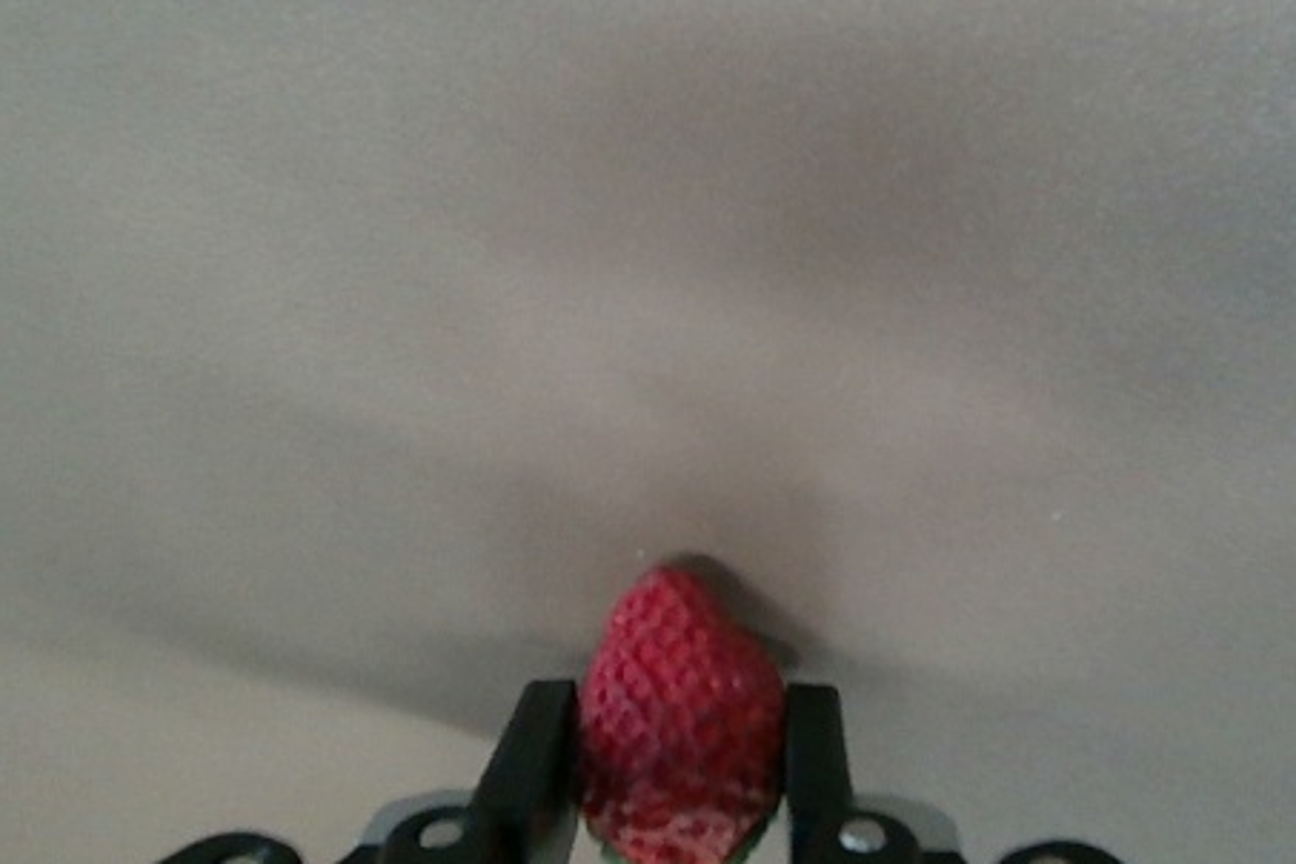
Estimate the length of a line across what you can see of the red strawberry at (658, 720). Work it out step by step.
Physical size ≈ 2.6 cm
Opposite edges: (579, 720), (782, 720)
Size in the image = 782 − 579 = 203 px
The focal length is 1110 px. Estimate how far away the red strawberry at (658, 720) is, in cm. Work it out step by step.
Depth = focal length × physical size / size in the image = 1110 × 2.6 / 203 = 14.2 cm
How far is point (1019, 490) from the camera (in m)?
0.148
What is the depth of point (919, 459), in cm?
14.7
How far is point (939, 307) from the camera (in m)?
0.140
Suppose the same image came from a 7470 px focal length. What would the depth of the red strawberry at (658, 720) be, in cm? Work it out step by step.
Depth = focal length × physical size / size in the image = 7470 × 2.6 / 203 = 95.7 cm
